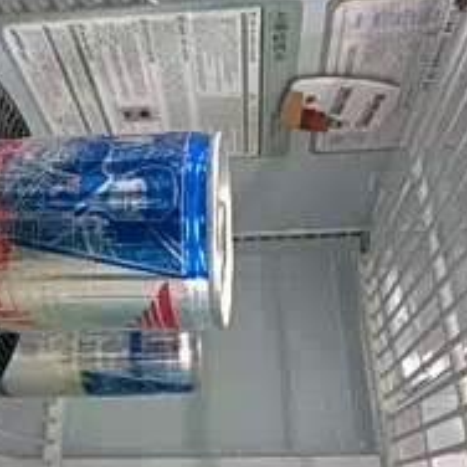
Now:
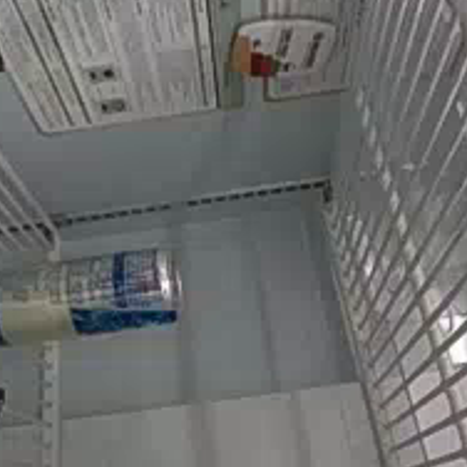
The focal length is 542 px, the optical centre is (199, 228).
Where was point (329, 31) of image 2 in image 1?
[392, 92]
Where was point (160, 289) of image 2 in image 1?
[179, 358]
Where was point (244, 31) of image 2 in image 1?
[298, 85]
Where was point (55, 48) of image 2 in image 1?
[89, 85]
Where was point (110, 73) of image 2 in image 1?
[146, 114]
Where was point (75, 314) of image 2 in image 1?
[86, 377]
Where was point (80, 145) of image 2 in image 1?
hidden
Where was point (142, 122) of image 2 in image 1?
hidden
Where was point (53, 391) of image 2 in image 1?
[56, 427]
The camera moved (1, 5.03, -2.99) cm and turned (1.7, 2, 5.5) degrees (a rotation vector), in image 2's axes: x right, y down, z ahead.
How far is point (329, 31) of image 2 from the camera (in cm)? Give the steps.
Same point in image 1: (392, 92)
Lens distortion: small
Corrected for the turn = (392, 92) rotated by (-1.7, -2, -5.5) degrees = (357, 94)
Shift in y = 94 − 31 = 63 px
Pixels from centre = 94 − 228 = -134 px
Depth = (focal length × move down − pixels from centre × move ahead) ÷ shift = (542 × 5.03 − (-134) × (-2.99)) ÷ 63 = (2726.26 − 400.66) ÷ 63 = 2325.6 ÷ 63 = 36.9 cm
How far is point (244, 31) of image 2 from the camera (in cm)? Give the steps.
Same point in image 1: (298, 85)
Lens distortion: small
Corrected for the turn = (298, 85) rotated by (-1.7, -2, -5.5) degrees = (265, 95)
Shift in y = 95 − 31 = 64 px
Pixels from centre = 95 − 228 = -133 px
Depth = (focal length × move down − pixels from centre × move ahead) ÷ shift = (542 × 5.03 − (-133) × (-2.99)) ÷ 64 = (2726.26 − 397.67) ÷ 64 = 2328.59 ÷ 64 = 36.4 cm
